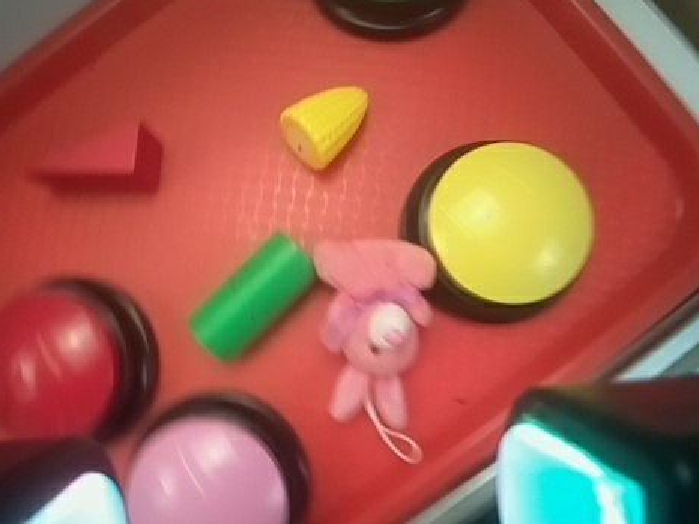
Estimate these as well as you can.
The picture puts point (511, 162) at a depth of 22.7cm.
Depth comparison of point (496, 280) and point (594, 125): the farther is point (594, 125).
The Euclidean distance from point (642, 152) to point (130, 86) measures 27.7cm.
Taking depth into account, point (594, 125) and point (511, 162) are 7.2cm apart.
